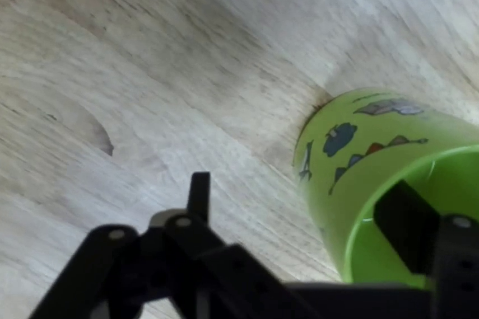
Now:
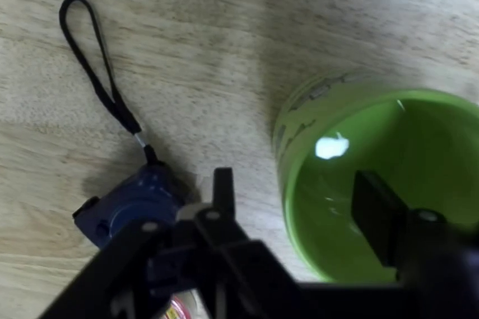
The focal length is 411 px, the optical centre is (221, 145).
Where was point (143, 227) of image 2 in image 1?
on the gripper
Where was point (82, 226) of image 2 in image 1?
out of view
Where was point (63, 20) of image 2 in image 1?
out of view
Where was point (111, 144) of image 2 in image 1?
out of view
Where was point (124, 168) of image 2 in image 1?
out of view
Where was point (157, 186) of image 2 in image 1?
out of view
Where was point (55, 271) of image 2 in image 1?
out of view
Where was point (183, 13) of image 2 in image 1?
out of view
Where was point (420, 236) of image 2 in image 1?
on the gripper
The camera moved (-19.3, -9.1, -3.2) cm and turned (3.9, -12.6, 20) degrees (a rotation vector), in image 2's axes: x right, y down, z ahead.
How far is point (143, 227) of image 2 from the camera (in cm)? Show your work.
Same point in image 1: it moves with the camera, so can't triangulate
Estimated depth ≈ 11.6 cm
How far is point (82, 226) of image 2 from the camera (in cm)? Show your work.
Same point in image 1: out of view, so can't triangulate
Estimated depth ≈ 23.8 cm
